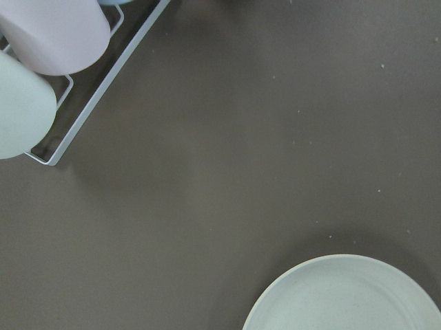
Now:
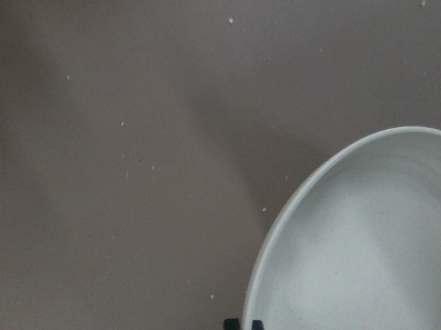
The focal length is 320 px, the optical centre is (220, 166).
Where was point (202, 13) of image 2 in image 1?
[384, 19]
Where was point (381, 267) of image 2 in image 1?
out of view
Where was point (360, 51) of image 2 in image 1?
out of view
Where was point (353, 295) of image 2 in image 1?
out of view
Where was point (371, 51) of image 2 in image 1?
out of view
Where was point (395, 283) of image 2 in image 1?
out of view
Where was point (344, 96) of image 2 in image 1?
out of view
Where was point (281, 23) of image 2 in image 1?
out of view
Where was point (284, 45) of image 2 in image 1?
out of view
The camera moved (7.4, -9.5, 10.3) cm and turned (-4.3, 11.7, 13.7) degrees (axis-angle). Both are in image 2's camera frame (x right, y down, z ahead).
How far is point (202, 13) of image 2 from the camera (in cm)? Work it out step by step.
Match in image 1: (384, 19)
Lens distortion: small
Corrected for the turn = (384, 19) rotated by (4.3, -11.7, -13.7) degrees = (274, -26)
Parallax in x = 274 - 202 = 72 px
Pixels from centre = 274 - 220 = 54 px
Depth = (focal length × move right - pixels from centre × move ahead) / parallax = (320 × 7.4 - 54 × 10.3) / 72 = (2368 - 556.2) / 72 = 1811.8 / 72 = 25.2 cm
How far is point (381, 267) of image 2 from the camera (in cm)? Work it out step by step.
Match in image 1: out of view, so can't triangulate
Depth by eye ≈ 19.6 cm
